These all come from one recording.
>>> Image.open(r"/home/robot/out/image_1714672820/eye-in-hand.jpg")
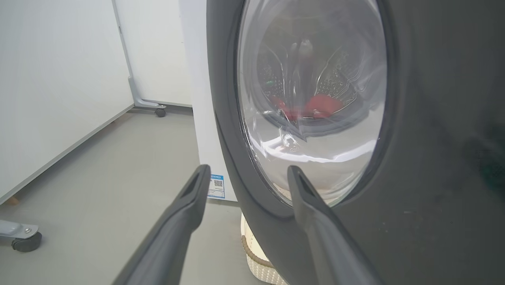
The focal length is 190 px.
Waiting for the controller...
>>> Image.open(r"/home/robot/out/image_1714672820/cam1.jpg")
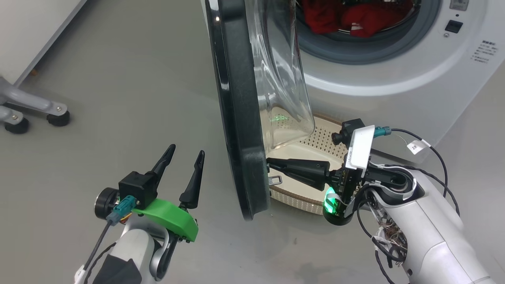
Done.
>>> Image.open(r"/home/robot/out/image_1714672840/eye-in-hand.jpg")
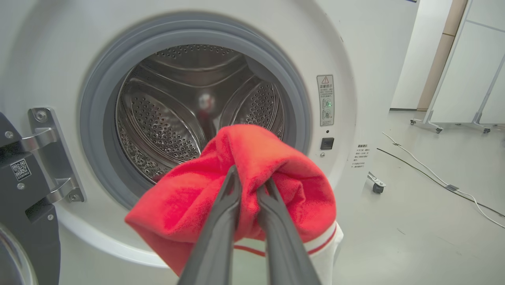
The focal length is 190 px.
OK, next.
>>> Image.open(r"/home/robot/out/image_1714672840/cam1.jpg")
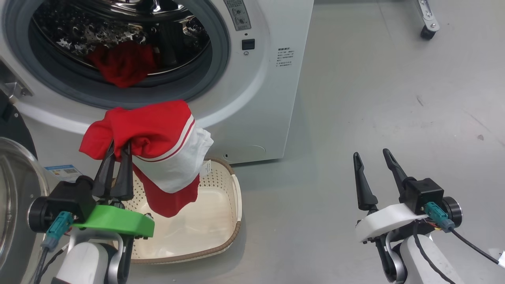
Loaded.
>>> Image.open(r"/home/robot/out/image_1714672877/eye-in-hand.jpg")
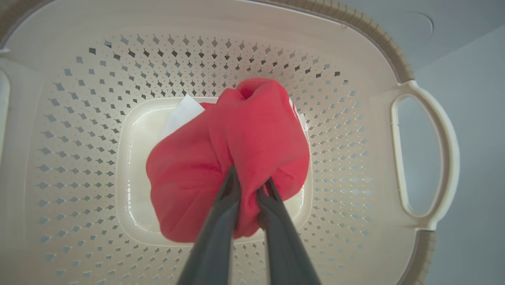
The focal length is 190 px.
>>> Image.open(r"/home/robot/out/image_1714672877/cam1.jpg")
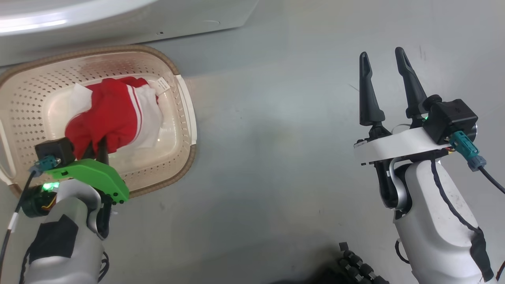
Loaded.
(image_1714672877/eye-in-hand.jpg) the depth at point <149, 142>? approx. 24.1 centimetres
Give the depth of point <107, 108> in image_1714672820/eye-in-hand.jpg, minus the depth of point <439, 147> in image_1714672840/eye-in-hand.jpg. -69.8 centimetres
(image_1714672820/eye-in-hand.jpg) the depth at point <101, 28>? approx. 80.7 centimetres
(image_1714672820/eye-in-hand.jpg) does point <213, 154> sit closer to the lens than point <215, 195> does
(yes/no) yes
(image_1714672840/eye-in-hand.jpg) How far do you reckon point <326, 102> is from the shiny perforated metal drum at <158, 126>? approx. 51.5 centimetres
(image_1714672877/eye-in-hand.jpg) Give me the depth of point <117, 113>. approx. 22.9 centimetres
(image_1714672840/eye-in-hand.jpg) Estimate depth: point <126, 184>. approx. 28.2 centimetres
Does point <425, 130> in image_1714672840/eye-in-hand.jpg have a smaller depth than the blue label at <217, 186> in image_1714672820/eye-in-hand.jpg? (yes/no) no
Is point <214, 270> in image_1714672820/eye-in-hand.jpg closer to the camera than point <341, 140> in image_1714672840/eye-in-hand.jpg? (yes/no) no
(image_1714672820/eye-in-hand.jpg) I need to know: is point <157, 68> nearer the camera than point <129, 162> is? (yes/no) no
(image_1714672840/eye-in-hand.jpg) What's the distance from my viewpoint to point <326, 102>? approx. 28.7 centimetres
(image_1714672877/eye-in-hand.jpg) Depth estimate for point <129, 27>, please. approx. 16.1 centimetres
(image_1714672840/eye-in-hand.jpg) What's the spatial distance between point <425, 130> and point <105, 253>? approx. 283.5 centimetres
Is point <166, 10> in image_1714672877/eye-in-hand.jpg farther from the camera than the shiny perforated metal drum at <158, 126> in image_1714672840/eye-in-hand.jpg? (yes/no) no
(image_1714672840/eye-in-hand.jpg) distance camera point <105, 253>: approx. 29.3 centimetres
